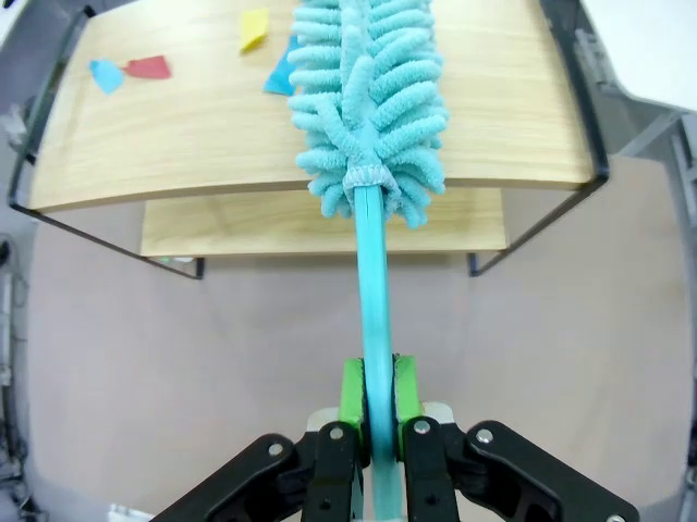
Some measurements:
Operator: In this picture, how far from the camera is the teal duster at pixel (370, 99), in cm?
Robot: About 13.2 cm.
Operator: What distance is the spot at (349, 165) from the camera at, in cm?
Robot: About 13.3 cm.
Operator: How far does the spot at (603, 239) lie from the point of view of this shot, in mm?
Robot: About 527 mm.
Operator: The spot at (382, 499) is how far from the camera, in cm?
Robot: About 12.2 cm.
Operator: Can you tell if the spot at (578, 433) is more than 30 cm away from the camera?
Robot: Yes.
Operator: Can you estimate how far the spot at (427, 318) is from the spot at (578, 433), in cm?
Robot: About 29.3 cm.
